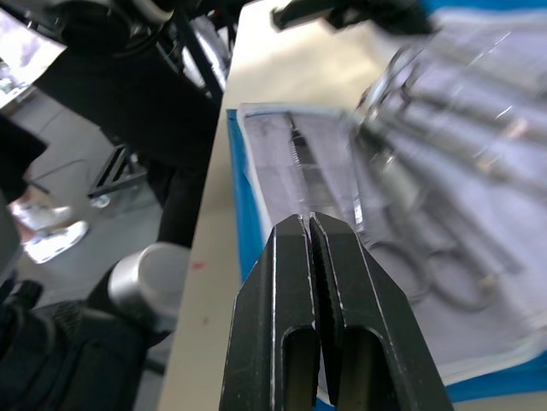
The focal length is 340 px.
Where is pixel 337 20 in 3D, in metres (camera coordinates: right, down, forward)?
(0.044, -0.126, 0.230)

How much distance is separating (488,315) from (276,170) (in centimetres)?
9.6

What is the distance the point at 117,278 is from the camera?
0.340 metres

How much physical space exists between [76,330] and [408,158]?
27.2 cm

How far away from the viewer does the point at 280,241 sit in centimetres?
7.4

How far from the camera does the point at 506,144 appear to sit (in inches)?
5.19

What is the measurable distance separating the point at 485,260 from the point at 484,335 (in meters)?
0.024

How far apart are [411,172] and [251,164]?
71mm

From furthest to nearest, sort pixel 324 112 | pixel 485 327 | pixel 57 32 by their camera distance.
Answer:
pixel 57 32 → pixel 324 112 → pixel 485 327

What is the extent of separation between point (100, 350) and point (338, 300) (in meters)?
0.272

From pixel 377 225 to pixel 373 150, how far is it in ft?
0.150

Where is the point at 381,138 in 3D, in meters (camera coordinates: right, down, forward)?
(0.053, -0.032, 0.164)

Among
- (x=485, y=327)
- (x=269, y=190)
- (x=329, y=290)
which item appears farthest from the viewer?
(x=269, y=190)

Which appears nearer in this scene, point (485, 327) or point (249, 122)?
point (485, 327)

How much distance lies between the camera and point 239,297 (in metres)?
0.065

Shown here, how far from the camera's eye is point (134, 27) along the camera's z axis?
0.293 metres

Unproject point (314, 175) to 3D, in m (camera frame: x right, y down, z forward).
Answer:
(0.019, -0.013, 0.154)

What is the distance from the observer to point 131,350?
0.950 ft

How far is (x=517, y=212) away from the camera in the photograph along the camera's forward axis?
0.114m

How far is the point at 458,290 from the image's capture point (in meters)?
0.107

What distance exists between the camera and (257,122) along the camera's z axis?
0.602 feet

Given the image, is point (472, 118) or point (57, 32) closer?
point (472, 118)
